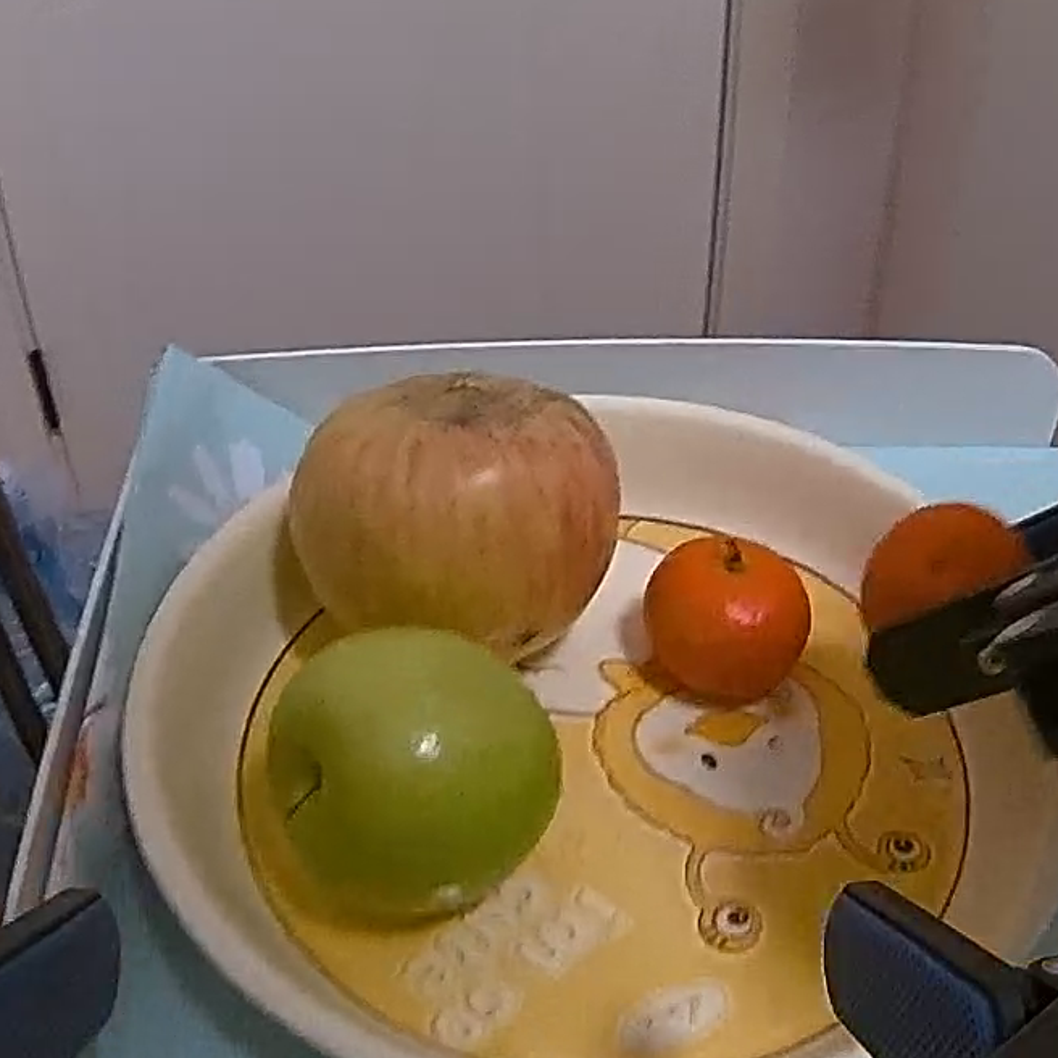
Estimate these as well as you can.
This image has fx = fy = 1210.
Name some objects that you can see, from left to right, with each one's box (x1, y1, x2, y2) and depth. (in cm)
- green apple: [266, 627, 561, 919], 21.0 cm
- red yellow apple: [287, 373, 619, 661], 24.3 cm
- orange fruit: [644, 534, 811, 705], 26.4 cm
- orange fruit: [860, 502, 1031, 632], 21.9 cm

